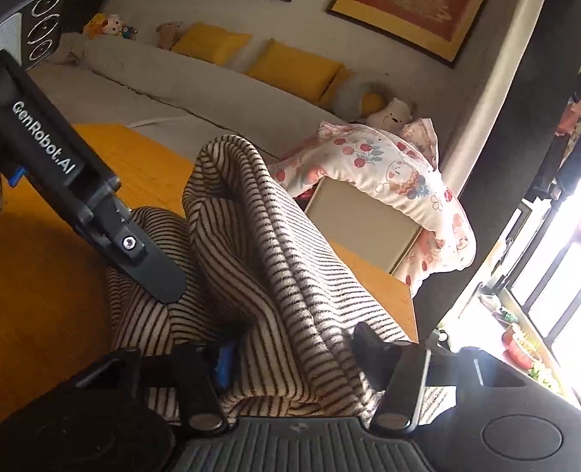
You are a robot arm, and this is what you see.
**Question:** The cherry-print blanket at pixel (x=380, y=166) or pixel (x=501, y=279), farther from camera?
**Answer:** pixel (x=501, y=279)

**Question:** whats closer to the camera pixel (x=490, y=82) or pixel (x=376, y=9)
**Answer:** pixel (x=490, y=82)

**Question:** I need to know which of pixel (x=208, y=132) and pixel (x=143, y=246) is farther from the camera.
**Answer:** pixel (x=208, y=132)

**Question:** What's the distance from my viewpoint to pixel (x=546, y=241)? Answer in cm. Digits only.
**Answer:** 274.6

**Question:** What depth does the camera see pixel (x=516, y=337) at? Answer in cm. Digits only.
**Answer:** 198.9

**Question:** What's the length of the vector from pixel (x=376, y=9) to the cherry-print blanket at pixel (x=380, y=166)? Answer in cm. Digits only.
**Answer:** 122.7

**Question:** Between pixel (x=546, y=241) and pixel (x=143, y=246), how far is it? Answer in cm. Digits only.
**Answer:** 394.9

